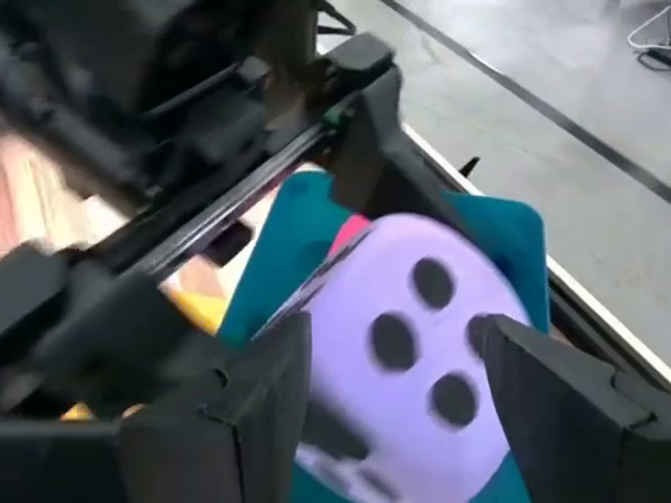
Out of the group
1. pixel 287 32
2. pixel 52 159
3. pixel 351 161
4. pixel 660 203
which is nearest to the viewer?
pixel 52 159

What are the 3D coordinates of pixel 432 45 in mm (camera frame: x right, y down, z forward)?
(550, -1161, 2525)

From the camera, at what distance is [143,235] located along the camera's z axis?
13.2cm

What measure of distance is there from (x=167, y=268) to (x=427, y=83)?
2.354 meters

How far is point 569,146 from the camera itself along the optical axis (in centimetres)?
191.8

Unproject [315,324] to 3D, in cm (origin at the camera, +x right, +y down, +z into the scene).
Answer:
(-0.5, 2.0, 12.3)

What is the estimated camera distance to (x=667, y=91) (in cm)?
220.7

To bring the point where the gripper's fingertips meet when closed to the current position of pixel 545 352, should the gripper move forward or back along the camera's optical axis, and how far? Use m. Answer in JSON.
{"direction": "back", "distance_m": 0.028}

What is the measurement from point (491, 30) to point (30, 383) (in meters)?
3.064

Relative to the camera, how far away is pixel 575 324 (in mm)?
313

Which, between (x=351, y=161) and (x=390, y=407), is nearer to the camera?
(x=390, y=407)

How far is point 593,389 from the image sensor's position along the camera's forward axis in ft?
0.216

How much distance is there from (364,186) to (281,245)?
6.33 inches

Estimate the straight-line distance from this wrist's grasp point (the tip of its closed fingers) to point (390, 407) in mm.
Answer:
23

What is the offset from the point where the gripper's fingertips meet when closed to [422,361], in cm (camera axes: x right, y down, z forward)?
(0.8, 1.0, 1.4)

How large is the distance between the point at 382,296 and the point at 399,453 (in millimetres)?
42

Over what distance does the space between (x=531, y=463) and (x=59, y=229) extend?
42.7 centimetres

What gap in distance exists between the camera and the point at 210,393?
0.066 meters

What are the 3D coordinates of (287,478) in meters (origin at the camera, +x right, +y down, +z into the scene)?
(-0.009, 0.043, 0.085)

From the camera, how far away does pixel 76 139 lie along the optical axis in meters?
0.139

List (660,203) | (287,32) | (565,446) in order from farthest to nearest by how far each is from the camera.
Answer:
(660,203) → (287,32) → (565,446)

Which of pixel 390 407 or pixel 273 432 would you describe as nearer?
pixel 273 432

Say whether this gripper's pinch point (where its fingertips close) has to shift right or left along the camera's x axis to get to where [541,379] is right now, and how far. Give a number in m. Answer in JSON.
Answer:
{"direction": "right", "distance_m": 0.020}

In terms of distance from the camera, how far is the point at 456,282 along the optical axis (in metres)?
0.135

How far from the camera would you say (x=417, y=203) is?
6.70 inches
